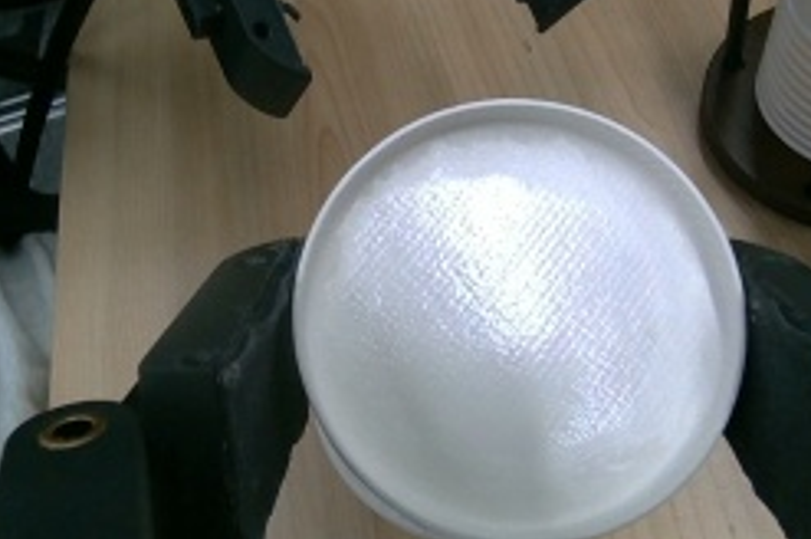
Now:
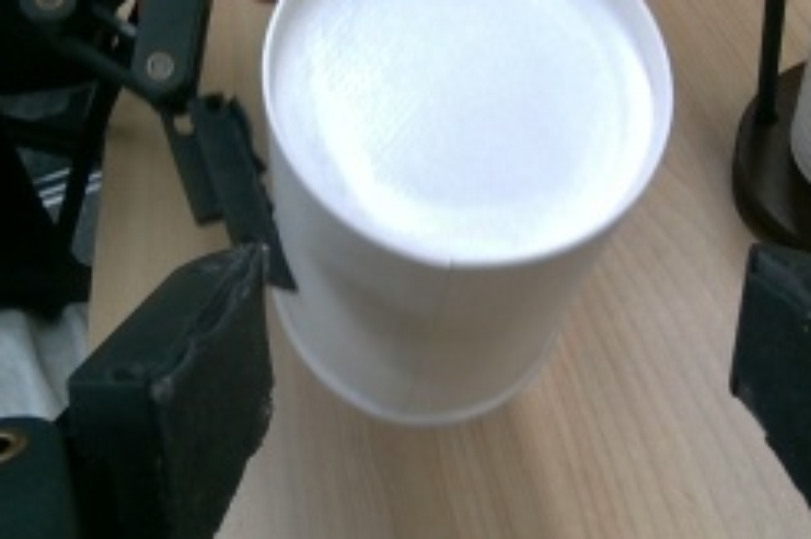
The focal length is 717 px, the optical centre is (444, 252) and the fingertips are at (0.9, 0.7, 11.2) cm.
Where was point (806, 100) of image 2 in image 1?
[772, 47]
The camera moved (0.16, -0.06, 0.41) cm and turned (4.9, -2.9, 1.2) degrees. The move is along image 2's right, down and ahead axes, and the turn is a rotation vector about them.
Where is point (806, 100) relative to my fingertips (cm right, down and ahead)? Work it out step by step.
Same point in image 1: (772, 47)
Lens distortion: small
Without the rotation = (772, 47) rotated by (-4.9, 2.9, -1.2) degrees = (806, 101)
Disparity in y = 101 - 100 = 1 px, too small to triangulate
Estimated depth ≈ 24.0 cm
Right of the camera = (x - centre x) × depth / focal length = (806 - 444) × 24.0 / 717 = 12.1 cm
Down from the camera = (y - centre y) × depth / focal length = (100 - 252) × 24.0 / 717 = -5.1 cm
From the fingertips = (right, down, depth) - fingertips = (12.1, -5.1, 24.0) - (0.9, 0.7, 11.2) = (11.2, -5.8, 12.8) cm
If I closed now, would that point be between the fingertips? no
